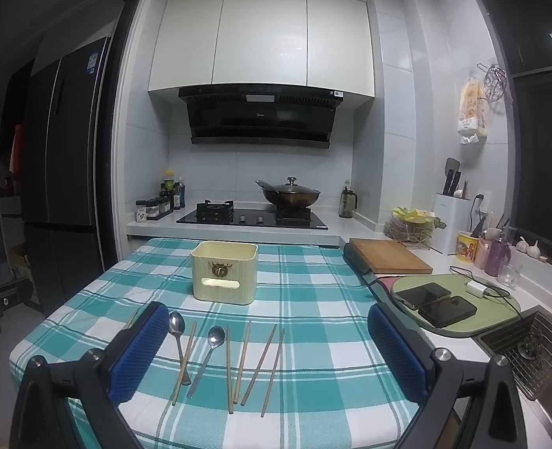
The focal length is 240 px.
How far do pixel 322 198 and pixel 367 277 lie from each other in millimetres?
980

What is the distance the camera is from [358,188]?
4.731 feet

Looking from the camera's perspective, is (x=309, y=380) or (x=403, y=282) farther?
(x=403, y=282)

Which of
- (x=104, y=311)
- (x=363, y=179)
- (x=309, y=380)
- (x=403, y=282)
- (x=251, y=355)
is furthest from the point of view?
(x=363, y=179)

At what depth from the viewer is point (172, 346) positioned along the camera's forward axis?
1.314 feet

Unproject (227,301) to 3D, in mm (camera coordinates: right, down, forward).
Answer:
(-124, 195, 583)

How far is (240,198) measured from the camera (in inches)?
63.17

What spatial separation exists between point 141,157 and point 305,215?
0.96 meters

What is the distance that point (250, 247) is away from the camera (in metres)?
0.67

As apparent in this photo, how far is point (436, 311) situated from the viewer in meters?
0.40

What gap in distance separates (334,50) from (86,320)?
1558 mm

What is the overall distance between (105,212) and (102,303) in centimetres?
63.5

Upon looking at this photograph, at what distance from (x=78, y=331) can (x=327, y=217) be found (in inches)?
52.91

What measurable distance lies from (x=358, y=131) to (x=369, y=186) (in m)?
0.41

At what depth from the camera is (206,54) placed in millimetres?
1037

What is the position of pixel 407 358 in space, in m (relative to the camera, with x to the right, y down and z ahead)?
(0.051, 0.051, 0.072)

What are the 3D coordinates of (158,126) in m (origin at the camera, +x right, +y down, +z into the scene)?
(-0.724, -0.612, 1.281)

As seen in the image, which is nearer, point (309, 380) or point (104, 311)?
point (309, 380)

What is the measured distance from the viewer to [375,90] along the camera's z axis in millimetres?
1099

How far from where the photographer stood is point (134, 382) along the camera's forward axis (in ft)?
0.22

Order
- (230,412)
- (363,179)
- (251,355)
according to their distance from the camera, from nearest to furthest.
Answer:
(230,412) < (251,355) < (363,179)

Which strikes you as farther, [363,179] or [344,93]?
[363,179]

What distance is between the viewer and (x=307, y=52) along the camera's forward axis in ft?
3.45
